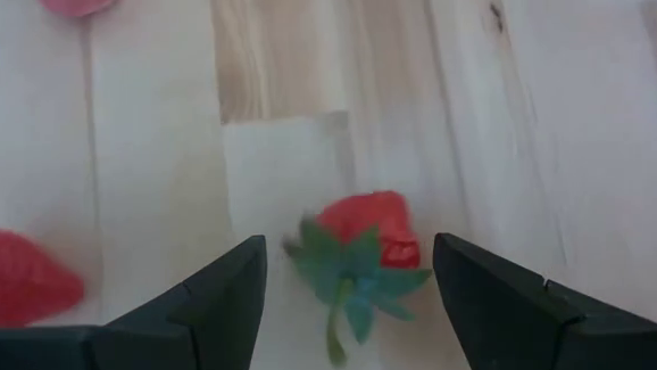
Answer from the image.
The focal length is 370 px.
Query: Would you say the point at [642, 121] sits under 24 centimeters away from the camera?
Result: yes
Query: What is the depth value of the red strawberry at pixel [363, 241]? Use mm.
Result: Somewhere near 109 millimeters.
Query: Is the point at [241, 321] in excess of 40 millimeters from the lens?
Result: yes
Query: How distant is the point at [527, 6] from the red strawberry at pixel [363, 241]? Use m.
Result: ~0.106 meters
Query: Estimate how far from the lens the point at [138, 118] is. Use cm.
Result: Roughly 12.5 centimeters.
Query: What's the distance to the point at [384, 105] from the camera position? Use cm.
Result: The point at [384, 105] sits about 12.9 centimeters away.
